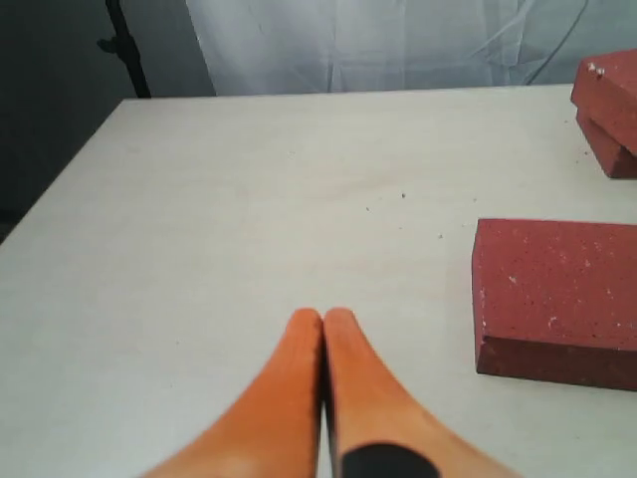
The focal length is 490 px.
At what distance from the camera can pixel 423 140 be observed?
23.07 inches

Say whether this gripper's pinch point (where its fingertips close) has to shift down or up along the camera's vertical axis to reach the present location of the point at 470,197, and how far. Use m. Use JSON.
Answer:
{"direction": "up", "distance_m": 0.051}

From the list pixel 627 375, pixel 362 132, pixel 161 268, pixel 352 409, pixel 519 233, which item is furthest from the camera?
pixel 362 132

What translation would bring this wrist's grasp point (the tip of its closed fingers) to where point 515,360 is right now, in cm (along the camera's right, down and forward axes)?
(13.3, 6.6, 21.7)

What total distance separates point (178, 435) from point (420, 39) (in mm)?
572

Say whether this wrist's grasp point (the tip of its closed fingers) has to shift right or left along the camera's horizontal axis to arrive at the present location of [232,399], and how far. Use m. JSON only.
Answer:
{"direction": "left", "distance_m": 0.064}

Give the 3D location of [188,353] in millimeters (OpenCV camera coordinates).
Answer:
(-103, 109, 395)

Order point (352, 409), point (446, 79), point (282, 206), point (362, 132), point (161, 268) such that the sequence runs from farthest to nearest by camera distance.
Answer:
1. point (446, 79)
2. point (362, 132)
3. point (282, 206)
4. point (161, 268)
5. point (352, 409)

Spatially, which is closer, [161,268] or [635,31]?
[161,268]

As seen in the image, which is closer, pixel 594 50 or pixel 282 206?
pixel 282 206

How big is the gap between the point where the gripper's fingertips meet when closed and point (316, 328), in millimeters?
19

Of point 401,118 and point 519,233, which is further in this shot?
point 401,118

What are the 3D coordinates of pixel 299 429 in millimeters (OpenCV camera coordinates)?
(-3, 30, 69)

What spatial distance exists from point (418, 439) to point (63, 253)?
50.8 centimetres

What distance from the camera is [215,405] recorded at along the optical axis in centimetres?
35.9

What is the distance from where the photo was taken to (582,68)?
487 millimetres

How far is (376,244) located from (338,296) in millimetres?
70

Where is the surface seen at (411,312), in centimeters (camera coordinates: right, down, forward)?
(7.7, 7.8, 40.2)

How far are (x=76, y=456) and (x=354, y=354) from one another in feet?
1.096

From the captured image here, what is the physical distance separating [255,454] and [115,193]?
0.553m

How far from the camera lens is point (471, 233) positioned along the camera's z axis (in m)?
0.462

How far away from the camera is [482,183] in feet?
1.688

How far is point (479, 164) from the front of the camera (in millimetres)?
538

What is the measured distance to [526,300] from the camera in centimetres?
34.1

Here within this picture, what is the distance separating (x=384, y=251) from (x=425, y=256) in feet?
0.122

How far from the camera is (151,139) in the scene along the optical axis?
648 millimetres

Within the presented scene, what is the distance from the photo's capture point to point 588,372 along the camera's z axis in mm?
330
